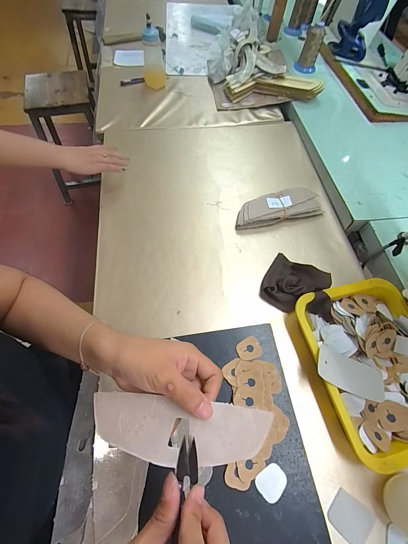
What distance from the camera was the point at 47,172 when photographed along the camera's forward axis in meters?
1.391

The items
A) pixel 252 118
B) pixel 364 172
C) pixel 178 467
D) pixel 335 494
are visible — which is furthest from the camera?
pixel 252 118

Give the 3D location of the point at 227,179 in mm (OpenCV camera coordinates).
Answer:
(56, -222, 596)

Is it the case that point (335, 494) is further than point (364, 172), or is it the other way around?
point (364, 172)

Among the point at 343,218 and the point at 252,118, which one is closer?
the point at 343,218

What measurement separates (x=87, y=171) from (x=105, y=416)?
43.1 centimetres

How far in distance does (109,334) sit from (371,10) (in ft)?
3.525

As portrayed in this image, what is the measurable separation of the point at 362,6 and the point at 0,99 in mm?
2316

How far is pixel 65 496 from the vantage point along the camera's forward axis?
0.983 feet

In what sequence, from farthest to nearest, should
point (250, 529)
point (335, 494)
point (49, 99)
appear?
point (49, 99) > point (335, 494) > point (250, 529)

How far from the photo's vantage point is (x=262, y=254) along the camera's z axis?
0.511 meters

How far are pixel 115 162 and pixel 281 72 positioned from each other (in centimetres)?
55.2

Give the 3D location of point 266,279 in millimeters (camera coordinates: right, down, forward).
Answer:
(118, 15, 468)

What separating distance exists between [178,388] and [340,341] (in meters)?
0.304

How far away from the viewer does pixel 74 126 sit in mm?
1549

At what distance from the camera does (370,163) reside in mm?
624

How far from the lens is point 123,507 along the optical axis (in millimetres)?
298

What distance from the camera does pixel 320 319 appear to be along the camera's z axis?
1.400 feet

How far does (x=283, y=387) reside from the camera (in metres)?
0.379

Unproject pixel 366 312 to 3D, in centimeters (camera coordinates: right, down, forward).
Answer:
(27.5, 6.8, 42.3)

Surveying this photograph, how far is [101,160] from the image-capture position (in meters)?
0.503

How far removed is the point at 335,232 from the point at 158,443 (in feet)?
1.689

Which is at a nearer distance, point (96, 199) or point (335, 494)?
point (335, 494)
